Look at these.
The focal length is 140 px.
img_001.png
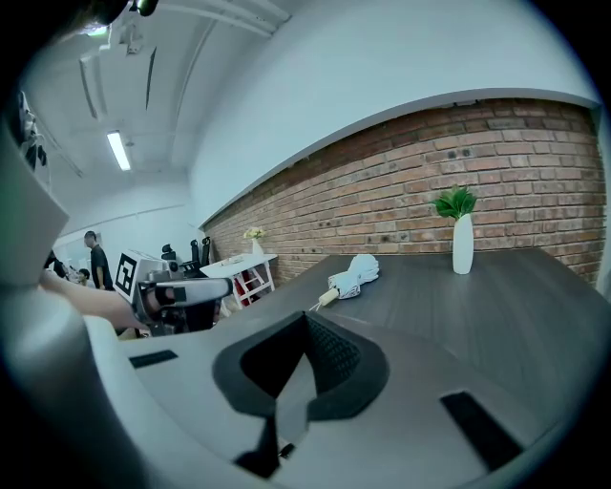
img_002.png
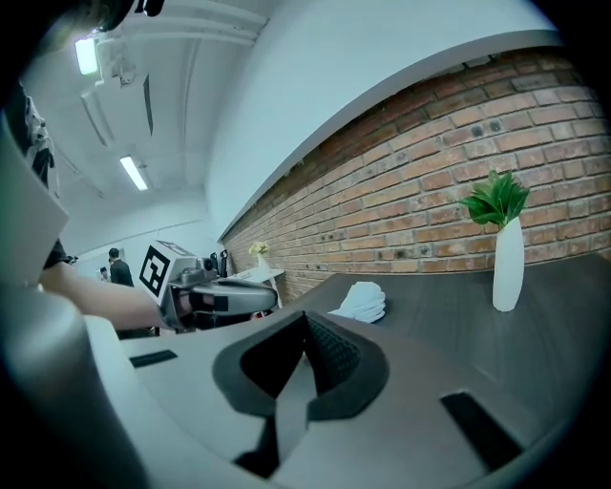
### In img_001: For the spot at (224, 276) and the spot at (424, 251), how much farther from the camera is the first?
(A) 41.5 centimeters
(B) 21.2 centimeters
A

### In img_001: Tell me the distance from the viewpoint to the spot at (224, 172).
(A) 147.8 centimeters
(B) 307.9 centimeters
A

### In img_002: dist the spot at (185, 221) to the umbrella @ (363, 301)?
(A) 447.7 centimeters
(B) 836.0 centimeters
A

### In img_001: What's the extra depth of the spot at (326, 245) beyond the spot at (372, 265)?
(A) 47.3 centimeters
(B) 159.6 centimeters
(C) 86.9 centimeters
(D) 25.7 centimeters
A

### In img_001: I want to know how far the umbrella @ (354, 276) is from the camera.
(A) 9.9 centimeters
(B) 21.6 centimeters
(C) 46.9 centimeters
C

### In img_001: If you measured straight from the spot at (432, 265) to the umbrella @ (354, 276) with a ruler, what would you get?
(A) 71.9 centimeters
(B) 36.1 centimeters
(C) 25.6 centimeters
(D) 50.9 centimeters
B

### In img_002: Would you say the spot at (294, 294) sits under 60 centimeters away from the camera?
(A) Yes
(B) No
B

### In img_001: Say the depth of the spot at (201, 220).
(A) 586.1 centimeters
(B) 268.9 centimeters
B

